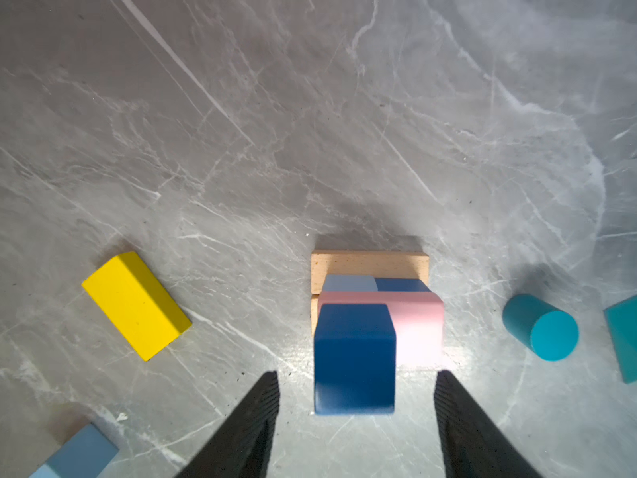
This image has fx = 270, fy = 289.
What's the span of the yellow bar along its longest direction?
The object referred to as the yellow bar is roughly 6.0 centimetres long.
Next, the distance between the light blue cube at 348,283 and the dark blue cube at 354,356.
The distance of the light blue cube at 348,283 from the dark blue cube at 354,356 is about 5.9 centimetres.
between the light blue cube at 348,283 and the pink slab which is further from camera
Between the pink slab and the light blue cube at 348,283, the one that lies farther from the camera is the light blue cube.
